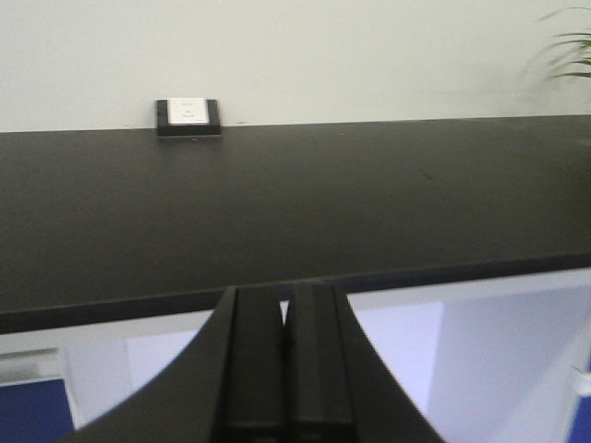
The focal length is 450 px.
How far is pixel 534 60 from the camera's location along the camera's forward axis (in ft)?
4.111

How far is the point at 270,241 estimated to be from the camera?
22.04 inches

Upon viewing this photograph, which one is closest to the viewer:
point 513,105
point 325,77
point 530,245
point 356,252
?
point 356,252

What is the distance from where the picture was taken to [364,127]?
1161 mm

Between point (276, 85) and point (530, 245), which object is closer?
point (530, 245)

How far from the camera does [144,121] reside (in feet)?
3.544

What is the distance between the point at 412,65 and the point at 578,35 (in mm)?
491

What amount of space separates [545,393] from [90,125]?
3.393 feet

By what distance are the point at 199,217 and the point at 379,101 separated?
0.740 m

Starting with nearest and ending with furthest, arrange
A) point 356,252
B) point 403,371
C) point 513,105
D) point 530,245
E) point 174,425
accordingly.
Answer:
point 174,425 → point 356,252 → point 530,245 → point 403,371 → point 513,105

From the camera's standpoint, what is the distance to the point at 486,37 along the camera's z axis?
3.903 feet

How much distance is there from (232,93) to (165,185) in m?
0.446

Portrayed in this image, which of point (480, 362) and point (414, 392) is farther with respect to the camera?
point (414, 392)

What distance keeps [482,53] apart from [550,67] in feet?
0.754

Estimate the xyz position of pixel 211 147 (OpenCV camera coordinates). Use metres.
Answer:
(-0.151, -0.112, 0.952)

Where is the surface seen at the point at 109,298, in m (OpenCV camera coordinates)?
(-0.168, 0.094, 0.442)

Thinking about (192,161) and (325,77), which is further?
(325,77)

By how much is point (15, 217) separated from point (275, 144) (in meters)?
0.528

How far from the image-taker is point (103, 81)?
102.1 cm

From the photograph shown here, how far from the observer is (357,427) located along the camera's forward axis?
0.070m

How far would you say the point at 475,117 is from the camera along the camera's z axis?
129.6 centimetres

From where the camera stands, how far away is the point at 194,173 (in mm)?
793

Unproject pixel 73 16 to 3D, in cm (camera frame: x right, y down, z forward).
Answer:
(-43.4, -38.2, 95.2)
